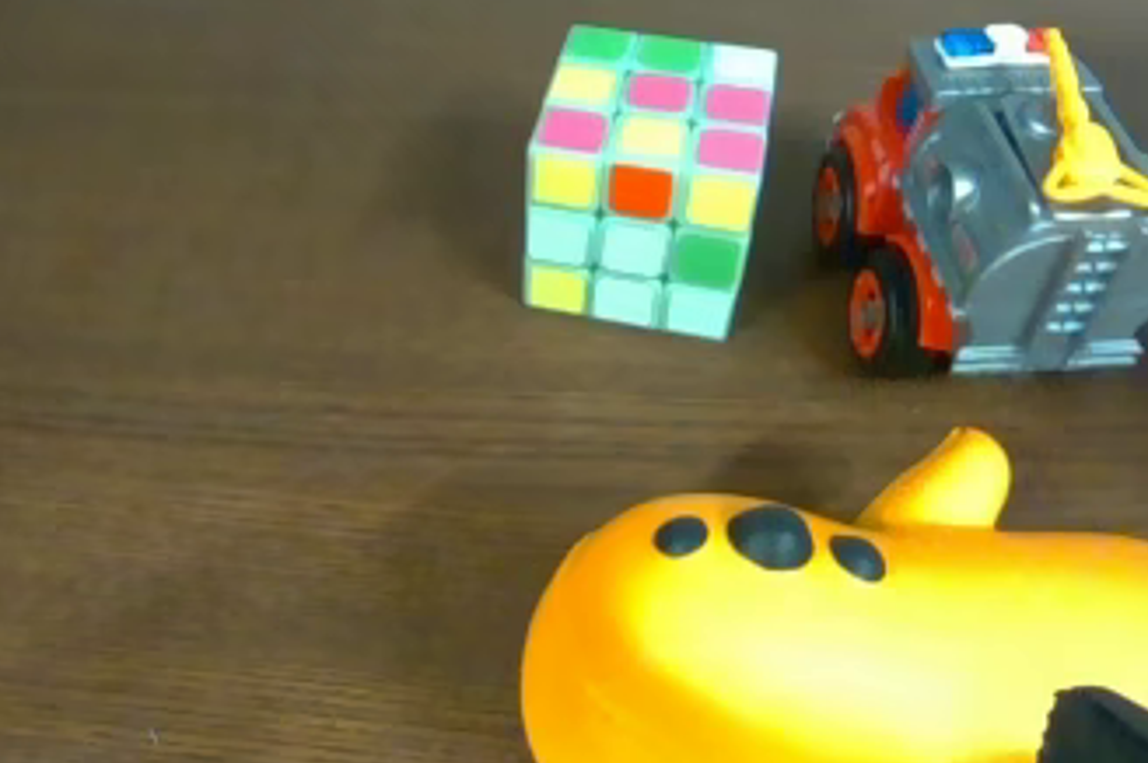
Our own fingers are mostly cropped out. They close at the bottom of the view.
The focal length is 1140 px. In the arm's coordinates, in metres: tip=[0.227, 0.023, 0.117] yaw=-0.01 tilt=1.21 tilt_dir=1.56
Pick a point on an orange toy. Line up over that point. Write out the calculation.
Orange toy: pixel (925, 684)
Where the gripper would land: below the picture
Gap right in the picture ≈ 0.066 m
Gap up in the picture ≈ 0.043 m
Picture right, in the arm's axes = (cos(yaw), sin(yaw)) = (cos(-0.01), sin(-0.01)) = (1.000, -0.010)
Picture up, in the arm's axes = (-sin(yaw), cos(yaw)) = (0.010, 1.000)
Move = gap right · picture right + gap up · picture up = 0.066 · (1.000, -0.010) + 0.043 · (0.010, 1.000) = (0.066, 0.042) m
Target = tip + move = (0.227, 0.023) + (0.066, 0.042) = (0.293, 0.065) m
Length of the move = √(0.066² + 0.042²) = 0.078 m
Lined up before the move (within 0.02 m)? 0.078 ≥ 0.02, so no
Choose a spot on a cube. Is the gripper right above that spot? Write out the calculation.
Cube: pixel (645, 180)
Where the gripper would land: below the picture
Gap right in the picture ≈ 0.033 m
Gap up in the picture ≈ 0.181 m
Picture right, in the arm's axes = (cos(yaw), sin(yaw)) = (cos(-0.01), sin(-0.01)) = (1.000, -0.010)
Picture up, in the arm's axes = (-sin(yaw), cos(yaw)) = (0.010, 1.000)
Move = gap right · picture right + gap up · picture up = 0.033 · (1.000, -0.010) + 0.181 · (0.010, 1.000) = (0.035, 0.181) m
Target = tip + move = (0.227, 0.023) + (0.035, 0.181) = (0.262, 0.204) m
Length of the move = √(0.035² + 0.181²) = 0.184 m
Lined up (within 0.02 m)? 0.184 ≥ 0.02, so no
